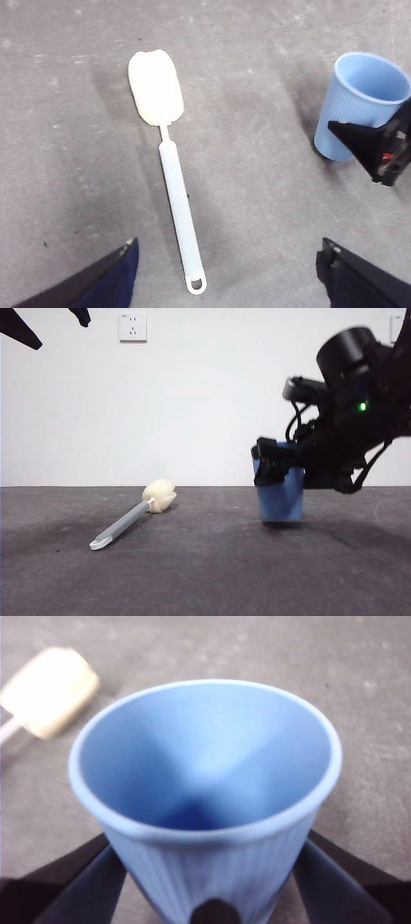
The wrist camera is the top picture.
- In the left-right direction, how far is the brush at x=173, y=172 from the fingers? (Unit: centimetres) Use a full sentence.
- The side offset from the fingertips to the brush at x=173, y=172 works out to 6.1 cm left.
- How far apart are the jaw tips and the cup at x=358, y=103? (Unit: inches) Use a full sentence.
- The distance from the fingertips to the cup at x=358, y=103 is 11.5 in.
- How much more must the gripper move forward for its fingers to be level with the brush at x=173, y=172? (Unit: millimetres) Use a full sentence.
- The remaining forward travel before the fingers are even with the brush at x=173, y=172 is 250 mm.
